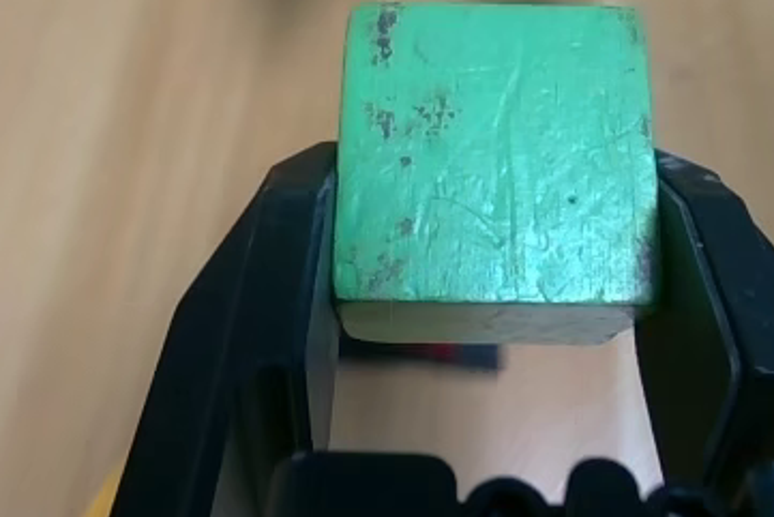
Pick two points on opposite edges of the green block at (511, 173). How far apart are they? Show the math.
Actual size ≈ 3.8 cm
Edges: (340, 171), (655, 176)
Size in the image = √((655 - 340)² + (176 - 171)²) = 315 px
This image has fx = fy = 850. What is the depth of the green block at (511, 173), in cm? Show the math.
Depth = focal length × actual size / size in the image = 850 × 3.8 / 315 = 10.3 cm
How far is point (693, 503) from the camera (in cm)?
6.4
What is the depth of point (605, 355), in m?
0.23
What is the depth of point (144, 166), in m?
0.26
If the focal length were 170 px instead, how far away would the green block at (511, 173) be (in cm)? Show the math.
Depth = focal length × actual size / size in the image = 170 × 3.8 / 315 = 2.1 cm
